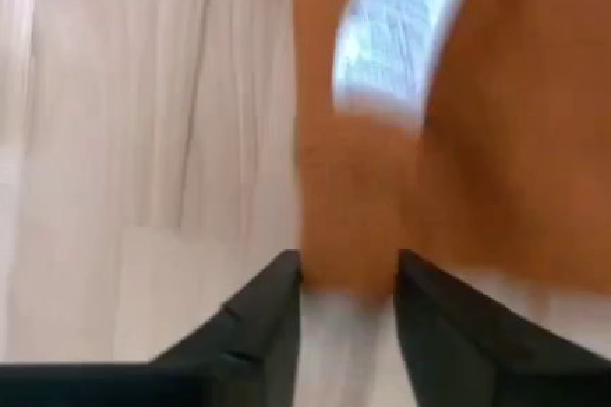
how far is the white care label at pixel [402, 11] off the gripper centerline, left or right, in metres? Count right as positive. 0.015
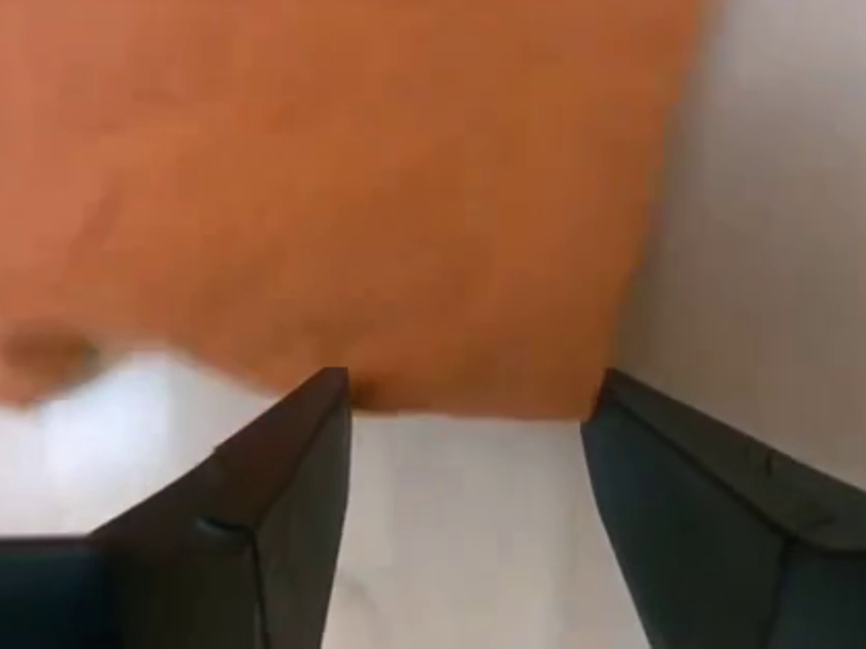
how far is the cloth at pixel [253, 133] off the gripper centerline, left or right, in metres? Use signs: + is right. -0.040
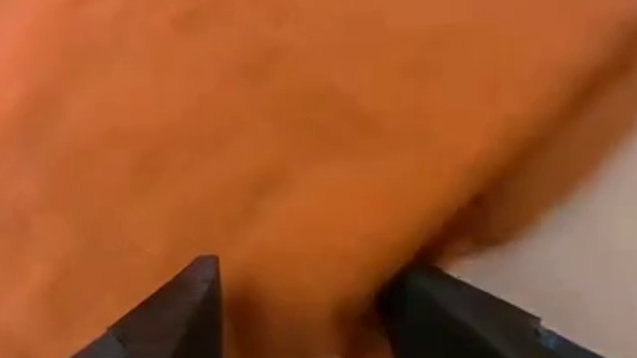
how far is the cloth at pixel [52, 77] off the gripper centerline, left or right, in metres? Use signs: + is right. -0.053
